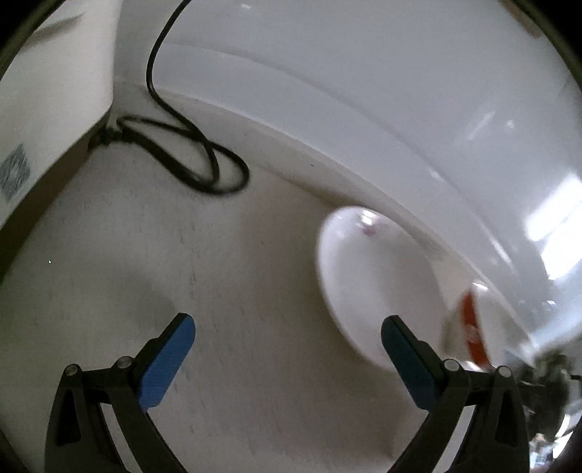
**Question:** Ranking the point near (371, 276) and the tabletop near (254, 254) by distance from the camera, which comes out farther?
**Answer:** the point near (371, 276)

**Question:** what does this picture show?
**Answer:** a gripper with two blue-tipped black fingers reaching over a grey surface where a white, rounded cylinder-like object is lying.

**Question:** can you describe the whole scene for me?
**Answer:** a grey surface fills most of the view, with a shiny pale curved wall behind it and a looped black cable near the top left. a white cylinder-like object sits right of centre, with a red and white object beside it at the right. two black gripper fingers with blue tips come in from the bottom edge.

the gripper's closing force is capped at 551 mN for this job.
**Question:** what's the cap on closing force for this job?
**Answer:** 551 mN

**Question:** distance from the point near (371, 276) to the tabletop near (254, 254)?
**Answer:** 0.105 meters

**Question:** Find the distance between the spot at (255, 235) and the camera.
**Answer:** 0.160 meters

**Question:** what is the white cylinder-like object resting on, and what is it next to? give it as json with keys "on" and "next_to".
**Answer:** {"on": "grey surface", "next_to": "red and white object"}

